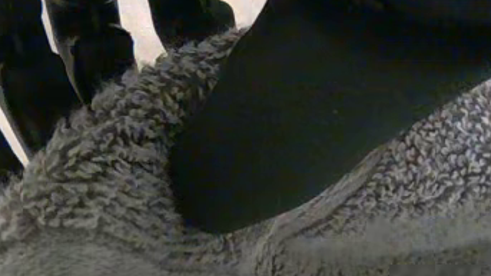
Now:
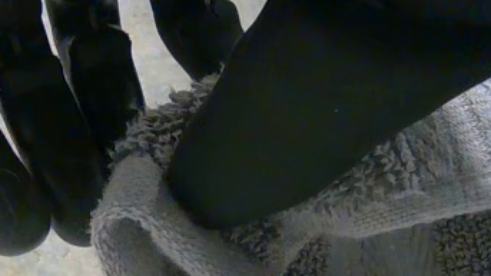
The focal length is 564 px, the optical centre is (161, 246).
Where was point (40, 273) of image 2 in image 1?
out of view
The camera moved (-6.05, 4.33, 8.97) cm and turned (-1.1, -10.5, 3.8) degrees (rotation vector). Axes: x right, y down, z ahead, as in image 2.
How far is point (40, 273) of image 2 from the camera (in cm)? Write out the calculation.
Same point in image 1: out of view, so can't triangulate
Depth by eye ≈ 61.4 cm
